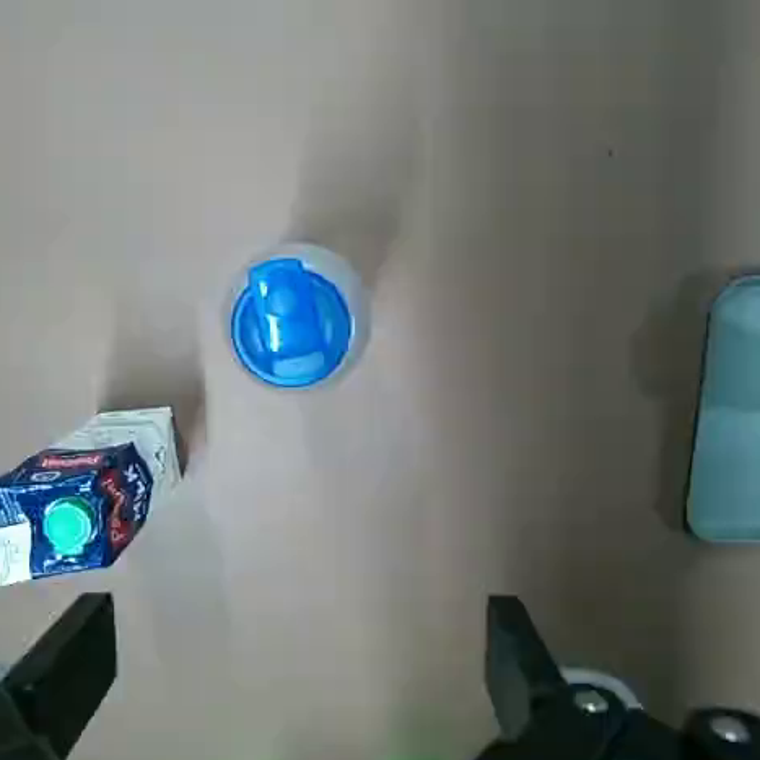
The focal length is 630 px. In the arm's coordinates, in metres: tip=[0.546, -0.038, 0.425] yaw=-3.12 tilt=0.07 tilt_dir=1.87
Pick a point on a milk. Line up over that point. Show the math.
Milk: at (75, 515)
Going straight down, the gripper lands at: (328, 364)
Offset right in the picture ≈ -0.159 m
Offset up in the picture ≈ -0.069 m
Picture right, in the arm's axes = (cos(yaw), sin(yaw)) = (cos(-3.12), sin(-3.12)) = (-1.000, -0.022)
Picture up, in the arm's axes = (-sin(yaw), cos(yaw)) = (0.022, -1.000)
Move = offset right × picture right + offset up × picture up = -0.159 × (-1.000, -0.022) + (-0.069) × (0.022, -1.000) = (0.157, 0.072) m
Goal = tip + move = (0.546, -0.038) + (0.157, 0.072) = (0.703, 0.034) m
Length of the move = √(0.157² + 0.072²) = 0.173 m
Lined up before moving (within 0.02 m)? 0.173 ≥ 0.02, so no
